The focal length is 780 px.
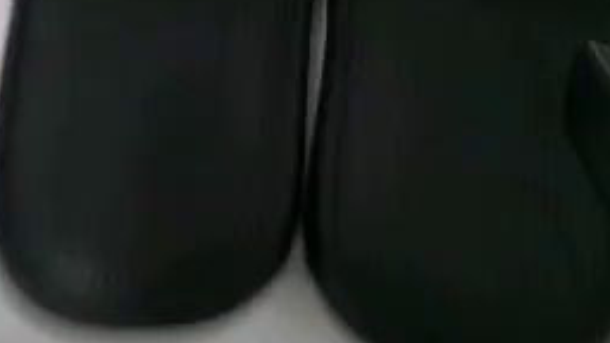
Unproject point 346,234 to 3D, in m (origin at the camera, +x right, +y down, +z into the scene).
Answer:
(0.010, 0.015, 0.195)

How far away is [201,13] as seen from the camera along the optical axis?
0.21 metres

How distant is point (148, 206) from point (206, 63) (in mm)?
42

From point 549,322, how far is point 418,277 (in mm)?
31

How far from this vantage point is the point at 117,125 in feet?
0.65

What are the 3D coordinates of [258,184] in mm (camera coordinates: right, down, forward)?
(-12, 3, 197)

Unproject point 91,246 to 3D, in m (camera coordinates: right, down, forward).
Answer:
(-0.052, 0.018, 0.188)

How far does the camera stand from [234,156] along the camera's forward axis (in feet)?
0.65

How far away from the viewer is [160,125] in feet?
0.65

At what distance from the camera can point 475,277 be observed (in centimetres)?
19.4

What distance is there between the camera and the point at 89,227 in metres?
0.19

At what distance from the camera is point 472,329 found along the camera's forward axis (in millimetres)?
191

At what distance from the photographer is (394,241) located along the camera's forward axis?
19.6 centimetres

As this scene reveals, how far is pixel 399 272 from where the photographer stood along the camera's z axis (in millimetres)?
194
